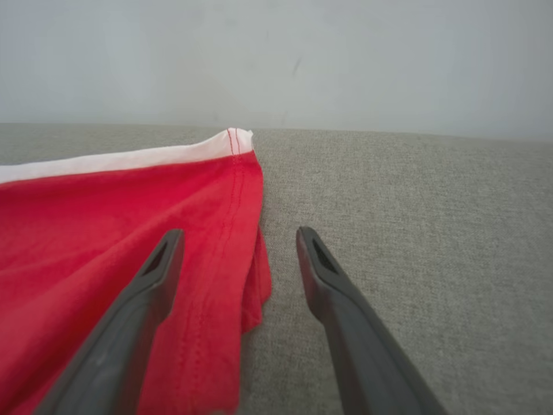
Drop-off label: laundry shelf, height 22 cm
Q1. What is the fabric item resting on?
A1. A grey textured surface

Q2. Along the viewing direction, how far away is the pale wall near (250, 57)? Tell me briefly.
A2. I'd say 35.0cm.

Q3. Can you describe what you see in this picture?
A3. A red cloth with a white band along one edge lies on a grey textured surface in front of a pale wall, with two dark gripper fingers in the foreground.

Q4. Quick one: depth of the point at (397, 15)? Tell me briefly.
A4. The depth is 29.8cm.

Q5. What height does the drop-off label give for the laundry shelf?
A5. 22 cm

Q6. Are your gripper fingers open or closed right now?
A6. Open

